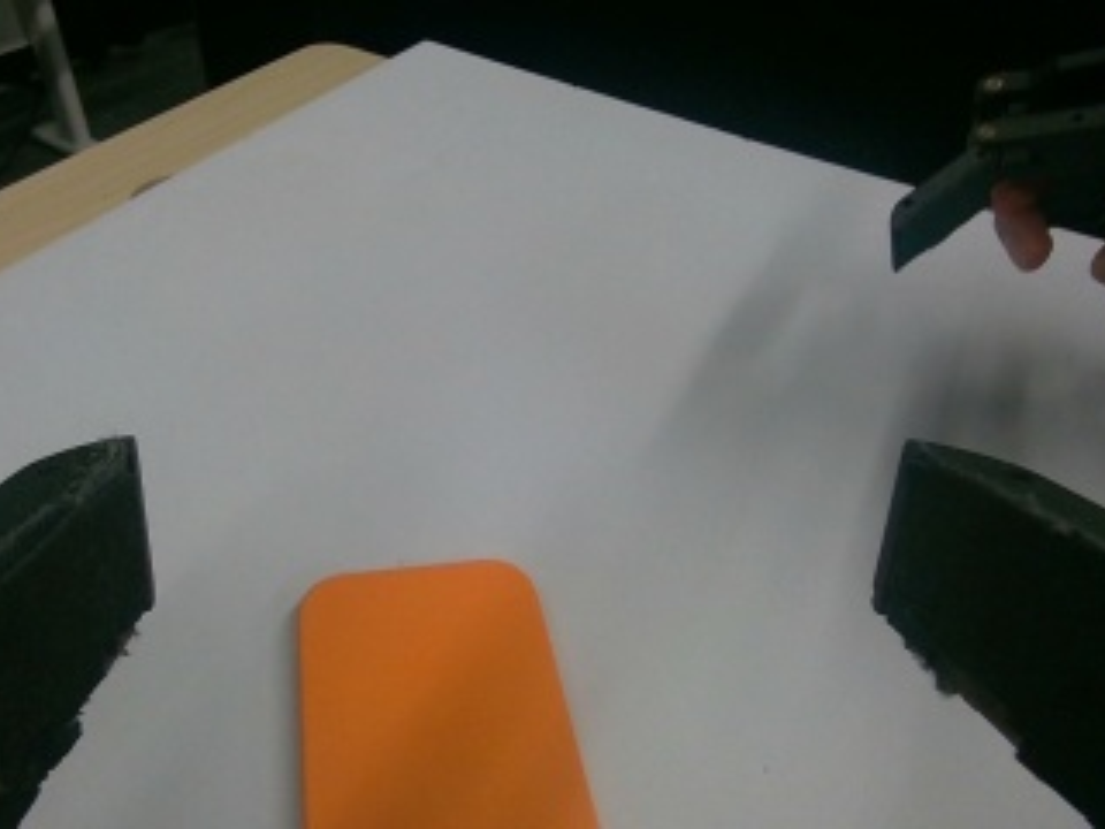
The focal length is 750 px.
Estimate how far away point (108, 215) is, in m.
0.386
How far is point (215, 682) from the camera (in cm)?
22.3
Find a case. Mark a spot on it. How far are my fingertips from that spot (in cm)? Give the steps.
Where the fingertips would meet: at (509, 464), depth ≈ 11.4 cm
Case: at (440, 702), depth ≈ 21.0 cm
Forward = object depth - fingertip depth = 21.0 - 11.4 = 9.6 cm
Right of the fingertips ≈ -1.1 cm
Down from the fingertips ≈ 7.3 cm
Straight-line distance = √(forward² + right² + down²) = √(9.6² + (-1.1)² + 7.3²) = 12.1 cm
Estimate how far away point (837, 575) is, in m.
0.263
